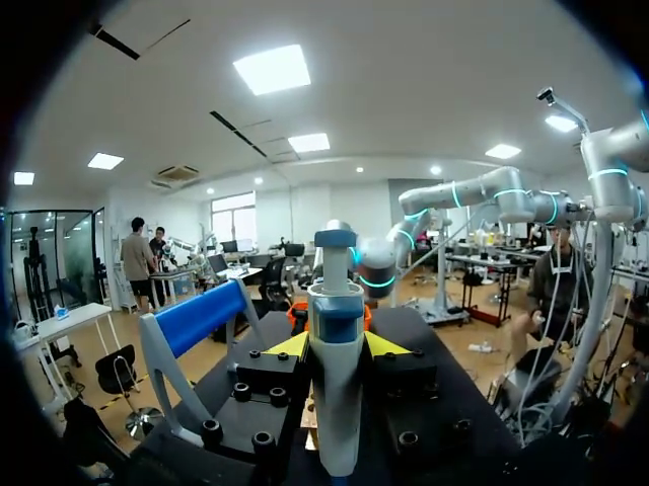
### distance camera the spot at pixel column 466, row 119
Roughly 218.9 cm from the viewpoint.

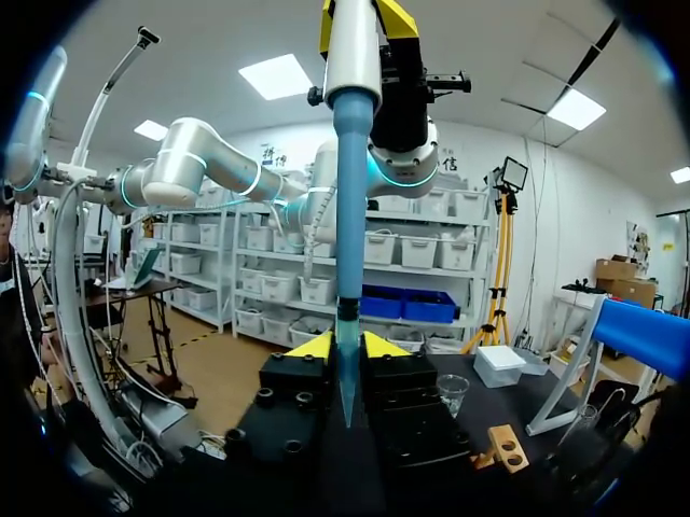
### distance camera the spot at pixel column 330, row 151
Roughly 33.8 cm from the viewpoint.

